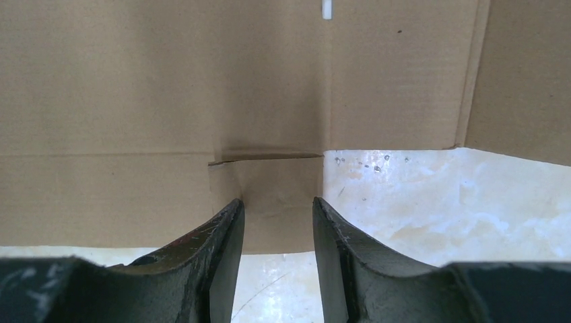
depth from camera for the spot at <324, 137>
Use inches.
5.8 inches
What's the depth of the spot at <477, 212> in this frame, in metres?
0.157 metres
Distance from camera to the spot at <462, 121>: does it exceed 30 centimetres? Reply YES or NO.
NO
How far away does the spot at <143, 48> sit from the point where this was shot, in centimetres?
13.5 centimetres
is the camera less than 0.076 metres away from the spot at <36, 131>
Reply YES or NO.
NO
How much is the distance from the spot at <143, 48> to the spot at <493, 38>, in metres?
0.158 metres
